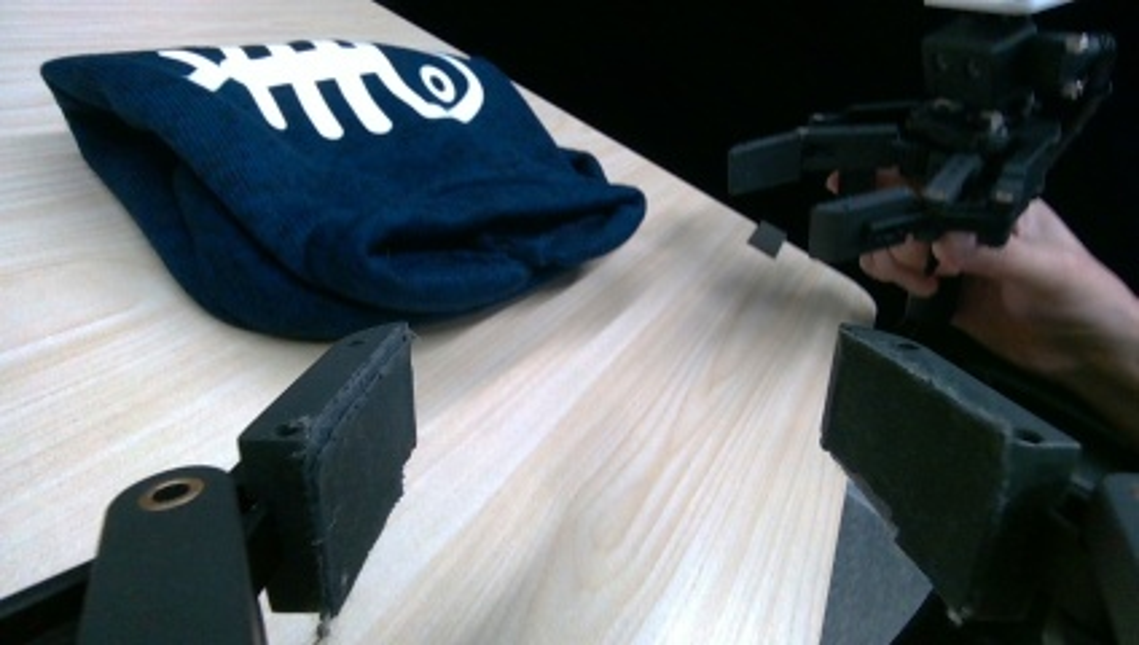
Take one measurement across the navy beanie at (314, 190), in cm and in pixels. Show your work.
Physical span ≈ 21.3 cm
Edges: (118, 201), (603, 174)
Span in pixels = √((603 − 118)² + (201 − 174)²) = 486 px
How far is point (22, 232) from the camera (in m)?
0.188
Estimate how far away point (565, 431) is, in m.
0.206
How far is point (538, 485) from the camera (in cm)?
18.5
